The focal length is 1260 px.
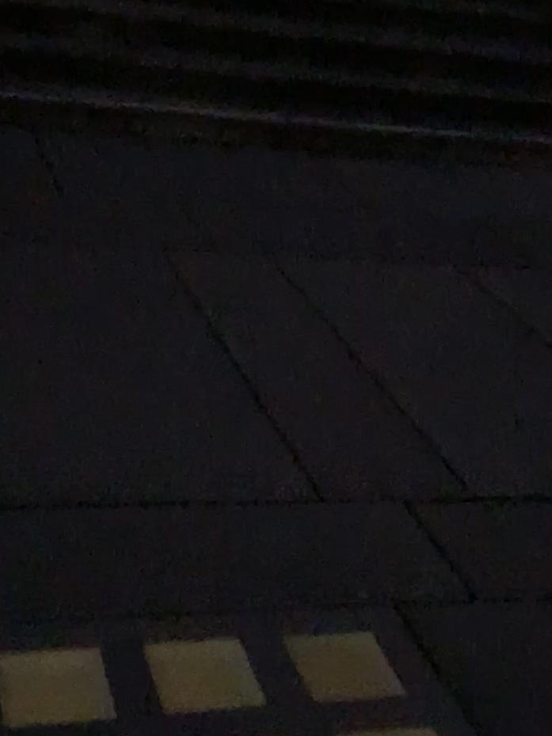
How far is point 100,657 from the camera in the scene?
2229mm

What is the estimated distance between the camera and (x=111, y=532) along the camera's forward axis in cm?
258

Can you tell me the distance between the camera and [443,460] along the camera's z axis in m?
3.15

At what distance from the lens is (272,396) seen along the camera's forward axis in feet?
10.9

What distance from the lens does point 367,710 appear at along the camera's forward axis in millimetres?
2213

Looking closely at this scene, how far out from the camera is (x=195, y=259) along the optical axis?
164 inches

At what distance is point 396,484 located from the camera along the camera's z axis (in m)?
2.99

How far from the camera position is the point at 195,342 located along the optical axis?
3.54 m

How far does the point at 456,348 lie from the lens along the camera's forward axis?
12.6 feet
